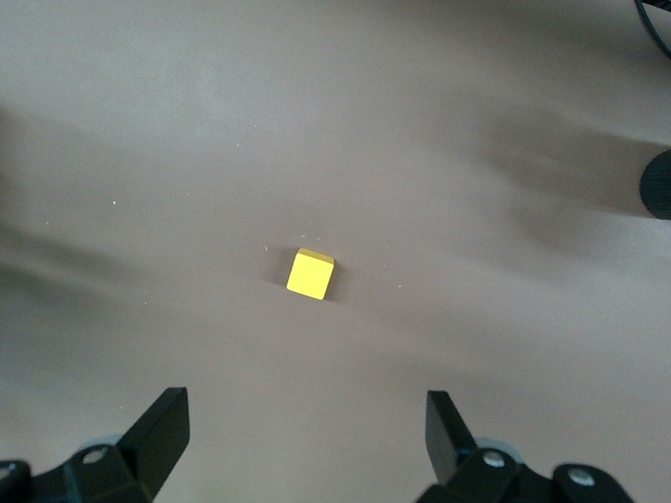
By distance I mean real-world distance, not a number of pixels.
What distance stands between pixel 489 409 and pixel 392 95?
46.4cm

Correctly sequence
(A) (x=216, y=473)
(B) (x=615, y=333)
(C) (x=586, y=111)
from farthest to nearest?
1. (A) (x=216, y=473)
2. (B) (x=615, y=333)
3. (C) (x=586, y=111)

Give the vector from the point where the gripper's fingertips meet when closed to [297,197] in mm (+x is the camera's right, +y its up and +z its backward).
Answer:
(-45, 136, -390)

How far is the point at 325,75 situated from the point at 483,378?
0.475m

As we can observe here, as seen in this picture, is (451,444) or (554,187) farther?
(554,187)

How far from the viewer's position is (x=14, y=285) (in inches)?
22.99

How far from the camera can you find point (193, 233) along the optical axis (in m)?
0.565

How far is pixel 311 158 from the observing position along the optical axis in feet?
1.790

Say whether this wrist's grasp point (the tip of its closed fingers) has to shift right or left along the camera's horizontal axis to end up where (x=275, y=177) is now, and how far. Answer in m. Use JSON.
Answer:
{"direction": "left", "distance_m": 0.075}

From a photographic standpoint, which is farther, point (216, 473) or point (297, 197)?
point (216, 473)

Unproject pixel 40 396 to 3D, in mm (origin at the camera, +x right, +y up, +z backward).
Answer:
(-452, -218, -609)

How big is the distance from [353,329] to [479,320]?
0.584ft

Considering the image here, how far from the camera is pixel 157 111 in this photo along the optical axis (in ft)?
1.779

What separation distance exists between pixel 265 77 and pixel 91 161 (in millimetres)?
268

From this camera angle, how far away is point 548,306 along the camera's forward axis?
22.28 inches

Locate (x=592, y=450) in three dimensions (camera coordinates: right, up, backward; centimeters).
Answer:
(37.8, -29.2, -59.6)

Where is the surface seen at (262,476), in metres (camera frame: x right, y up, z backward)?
(-0.116, -0.343, -0.619)

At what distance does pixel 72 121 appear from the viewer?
547 mm

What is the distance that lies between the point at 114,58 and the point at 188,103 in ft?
0.370

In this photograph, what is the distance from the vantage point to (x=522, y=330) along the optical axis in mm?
572

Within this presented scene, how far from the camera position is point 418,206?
55.1cm

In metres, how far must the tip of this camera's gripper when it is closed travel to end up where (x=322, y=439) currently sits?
0.494

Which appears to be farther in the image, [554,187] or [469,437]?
[554,187]

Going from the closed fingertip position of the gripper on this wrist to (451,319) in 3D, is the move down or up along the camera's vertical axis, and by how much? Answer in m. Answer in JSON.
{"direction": "down", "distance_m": 0.033}

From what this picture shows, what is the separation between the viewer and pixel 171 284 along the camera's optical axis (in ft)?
1.894

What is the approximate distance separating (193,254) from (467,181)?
15.34 inches

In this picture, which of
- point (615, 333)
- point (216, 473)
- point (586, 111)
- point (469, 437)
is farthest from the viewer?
point (216, 473)
